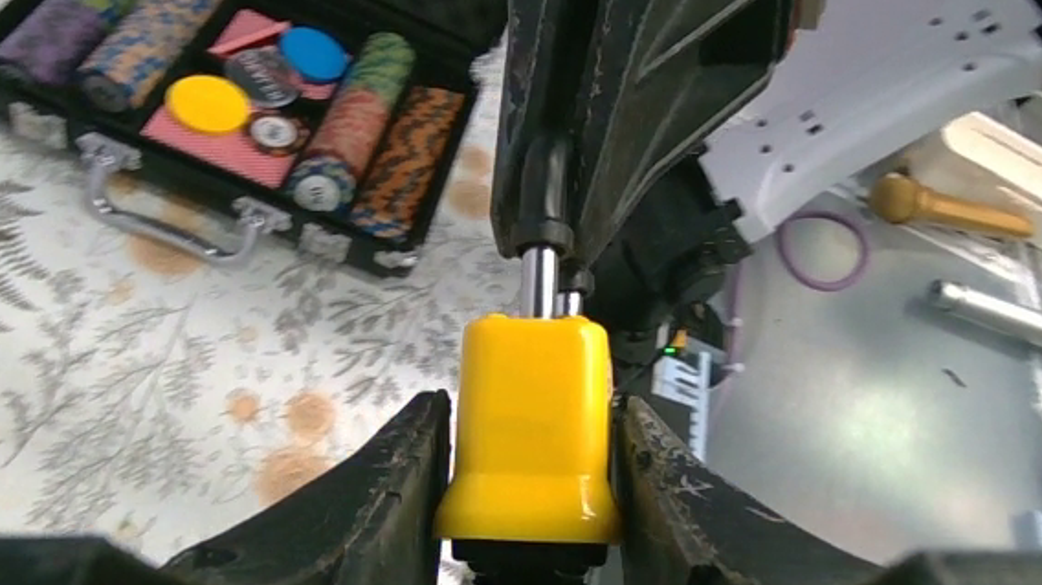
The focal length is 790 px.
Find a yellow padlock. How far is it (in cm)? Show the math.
Location: (529, 496)
Endpoints: (528, 542), (533, 319)
Size in the image = sqrt((533 - 528)^2 + (542 - 319)^2) = 223 px
Real size ≈ 3.3 cm
Depth = focal length * real size / size in the image = 790 * 3.3 / 223 = 11.7 cm
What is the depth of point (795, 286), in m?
0.711
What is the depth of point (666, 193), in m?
0.496
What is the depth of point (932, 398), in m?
0.708
